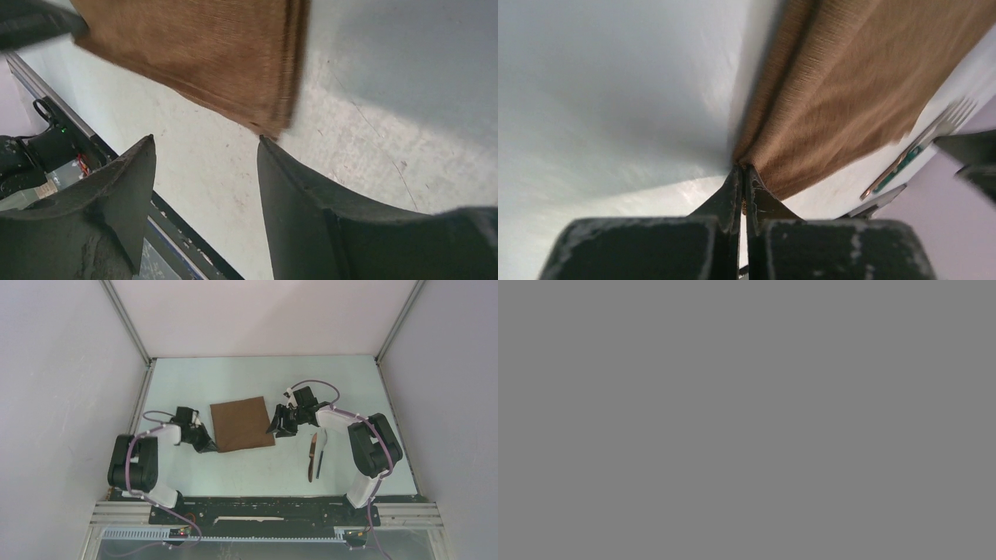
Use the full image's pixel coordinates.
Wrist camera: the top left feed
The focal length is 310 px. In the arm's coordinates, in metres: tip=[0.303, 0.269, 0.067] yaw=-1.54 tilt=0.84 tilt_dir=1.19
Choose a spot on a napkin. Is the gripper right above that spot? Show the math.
Napkin: pixel (196, 11)
Where the gripper would land: (269, 101)
Offset right in the image ~ -0.059 m
Offset up in the image ~ 0.039 m
Image right, in the arm's axes = (cos(yaw), sin(yaw)) = (cos(-1.54), sin(-1.54)) = (0.031, -1.000)
Image up, in the arm's axes = (-sin(yaw), cos(yaw)) = (1.000, 0.031)
Move = offset right * image right + offset up * image up = -0.059 * (0.031, -1.000) + 0.039 * (1.000, 0.031) = (0.037, 0.060) m
Goal = tip + move = (0.303, 0.269) + (0.037, 0.060) = (0.340, 0.329) m
Length of the move = sqrt(0.037**2 + 0.060**2) = 0.070 m
Lined up (within 0.02 m)? 0.070 >= 0.02, so no
